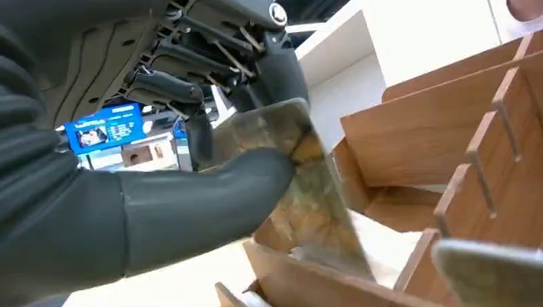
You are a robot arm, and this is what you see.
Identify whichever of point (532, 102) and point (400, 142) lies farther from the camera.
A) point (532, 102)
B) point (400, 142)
B)
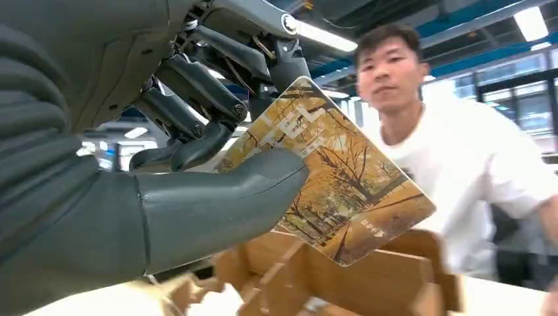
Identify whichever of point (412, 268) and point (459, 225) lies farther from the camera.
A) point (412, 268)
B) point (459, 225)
B)
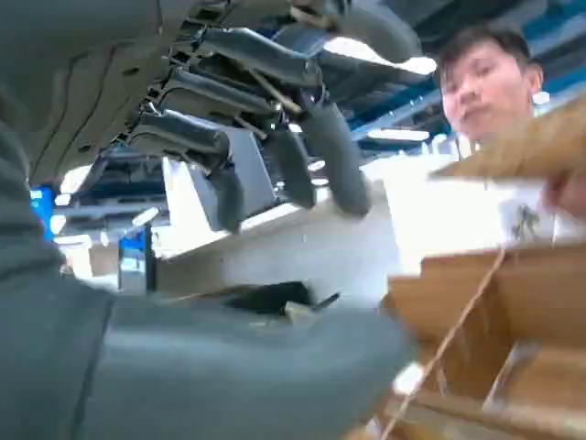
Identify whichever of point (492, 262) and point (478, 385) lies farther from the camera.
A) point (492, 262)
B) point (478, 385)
A)
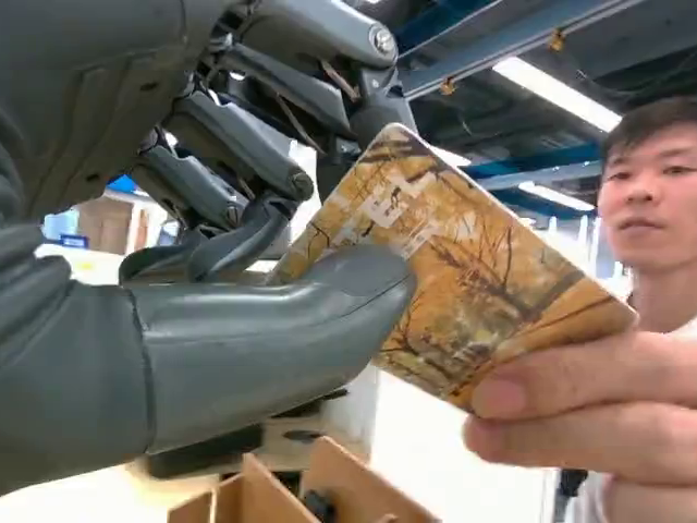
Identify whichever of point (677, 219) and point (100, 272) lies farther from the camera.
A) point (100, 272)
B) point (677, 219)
A)
